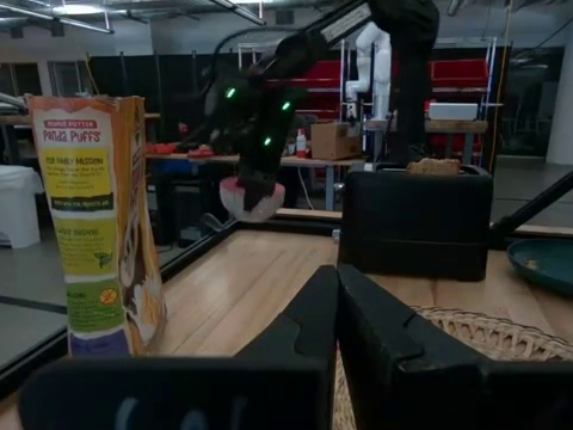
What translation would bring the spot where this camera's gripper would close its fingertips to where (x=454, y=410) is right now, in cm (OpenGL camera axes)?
(0.2, -0.1, 6.7)

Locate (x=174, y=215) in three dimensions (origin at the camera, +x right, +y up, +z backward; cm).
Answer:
(-94.6, -0.7, -335.3)

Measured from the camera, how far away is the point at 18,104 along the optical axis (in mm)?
3701

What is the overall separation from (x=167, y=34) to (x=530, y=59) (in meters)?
4.397

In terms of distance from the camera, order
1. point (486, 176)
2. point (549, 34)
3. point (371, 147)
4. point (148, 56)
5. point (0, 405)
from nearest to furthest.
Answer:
point (0, 405) → point (486, 176) → point (371, 147) → point (549, 34) → point (148, 56)

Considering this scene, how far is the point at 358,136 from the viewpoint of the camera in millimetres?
2739

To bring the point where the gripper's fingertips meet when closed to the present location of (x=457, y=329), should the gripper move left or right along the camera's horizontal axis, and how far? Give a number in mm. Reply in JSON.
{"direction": "right", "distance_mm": 182}

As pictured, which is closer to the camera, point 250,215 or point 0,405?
point 0,405

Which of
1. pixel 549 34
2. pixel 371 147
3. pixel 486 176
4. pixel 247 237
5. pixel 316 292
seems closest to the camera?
pixel 316 292

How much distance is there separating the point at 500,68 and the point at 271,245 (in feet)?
14.758

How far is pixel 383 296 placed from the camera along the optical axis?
0.268ft

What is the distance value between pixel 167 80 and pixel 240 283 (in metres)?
4.907

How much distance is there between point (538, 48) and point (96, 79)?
17.286 feet

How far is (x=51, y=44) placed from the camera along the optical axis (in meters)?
4.886

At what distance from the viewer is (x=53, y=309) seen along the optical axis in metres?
2.264

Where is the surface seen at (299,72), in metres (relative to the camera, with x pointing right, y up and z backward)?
(0.018, 0.199, -0.541)

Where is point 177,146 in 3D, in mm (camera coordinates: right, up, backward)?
(-941, 593, -3409)

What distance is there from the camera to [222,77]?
52.0 centimetres

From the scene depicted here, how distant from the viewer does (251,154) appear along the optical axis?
555mm

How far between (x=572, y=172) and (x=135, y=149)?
693 millimetres

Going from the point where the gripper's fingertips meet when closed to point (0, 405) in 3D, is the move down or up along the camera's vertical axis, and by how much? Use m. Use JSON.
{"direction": "down", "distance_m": 0.152}

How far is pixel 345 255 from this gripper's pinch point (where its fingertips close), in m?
0.488

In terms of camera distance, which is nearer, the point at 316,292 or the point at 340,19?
the point at 316,292

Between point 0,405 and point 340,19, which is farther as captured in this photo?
point 340,19

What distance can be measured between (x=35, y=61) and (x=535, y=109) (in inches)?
236.90

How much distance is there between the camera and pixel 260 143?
55.4cm

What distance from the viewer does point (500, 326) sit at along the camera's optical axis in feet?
1.422
